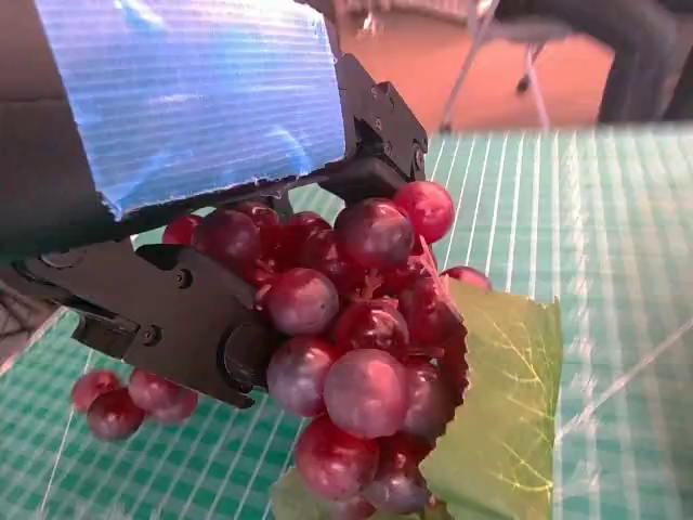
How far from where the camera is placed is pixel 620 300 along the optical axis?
17.3cm

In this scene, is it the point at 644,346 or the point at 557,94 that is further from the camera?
the point at 557,94

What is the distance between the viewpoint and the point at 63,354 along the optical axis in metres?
0.213

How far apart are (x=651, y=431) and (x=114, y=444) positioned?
0.642ft

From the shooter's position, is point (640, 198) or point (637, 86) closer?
point (640, 198)

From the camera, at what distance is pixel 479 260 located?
0.205 m

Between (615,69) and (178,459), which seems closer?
(178,459)

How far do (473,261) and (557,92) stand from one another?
6.392 ft

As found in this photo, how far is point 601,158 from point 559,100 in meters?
1.789

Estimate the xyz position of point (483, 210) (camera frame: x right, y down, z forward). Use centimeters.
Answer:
(7.5, -2.8, 23.1)

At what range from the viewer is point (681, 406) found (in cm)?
13.9

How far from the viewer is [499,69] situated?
2133 mm

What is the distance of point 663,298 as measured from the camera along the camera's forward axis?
170mm

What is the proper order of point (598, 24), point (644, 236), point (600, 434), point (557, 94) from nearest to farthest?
1. point (600, 434)
2. point (644, 236)
3. point (598, 24)
4. point (557, 94)

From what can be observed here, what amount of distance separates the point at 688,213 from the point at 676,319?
0.225ft

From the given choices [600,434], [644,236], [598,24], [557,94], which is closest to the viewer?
[600,434]

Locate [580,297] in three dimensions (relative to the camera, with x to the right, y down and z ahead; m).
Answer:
(0.100, 0.015, 0.179)

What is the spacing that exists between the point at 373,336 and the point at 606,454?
9.9 cm

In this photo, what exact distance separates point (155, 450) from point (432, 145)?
241 mm

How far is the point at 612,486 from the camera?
12.6cm

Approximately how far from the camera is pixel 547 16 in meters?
1.219

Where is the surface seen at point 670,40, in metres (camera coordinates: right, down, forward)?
(0.833, -0.568, 1.078)

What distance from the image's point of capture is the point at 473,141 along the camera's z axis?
0.940 feet
